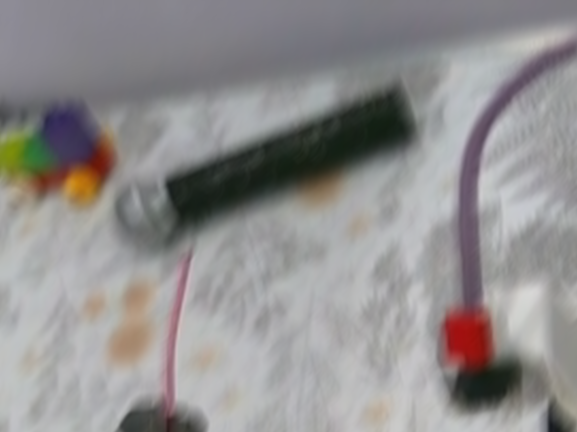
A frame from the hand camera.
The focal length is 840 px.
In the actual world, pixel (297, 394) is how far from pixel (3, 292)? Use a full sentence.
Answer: The straight-line distance between pixel (297, 394) and pixel (3, 292) is 29.6 cm.
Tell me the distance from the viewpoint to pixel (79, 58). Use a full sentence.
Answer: The depth at pixel (79, 58) is 79.2 cm.
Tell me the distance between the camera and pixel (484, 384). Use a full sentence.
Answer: From the viewpoint of this photo, pixel (484, 384) is 32.4 cm away.
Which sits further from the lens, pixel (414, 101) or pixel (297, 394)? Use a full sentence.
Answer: In this photo, of pixel (297, 394) and pixel (414, 101), the more distant one is pixel (414, 101).
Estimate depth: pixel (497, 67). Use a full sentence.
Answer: Pixel (497, 67) sits 64.6 cm from the camera.
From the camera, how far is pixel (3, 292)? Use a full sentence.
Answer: From the viewpoint of this photo, pixel (3, 292) is 68.6 cm away.
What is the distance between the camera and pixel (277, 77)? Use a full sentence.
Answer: Measured from the camera, pixel (277, 77) is 73.8 cm away.
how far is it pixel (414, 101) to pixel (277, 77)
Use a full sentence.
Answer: Measured in 3D, the distance from pixel (414, 101) to pixel (277, 77) is 13.6 cm.
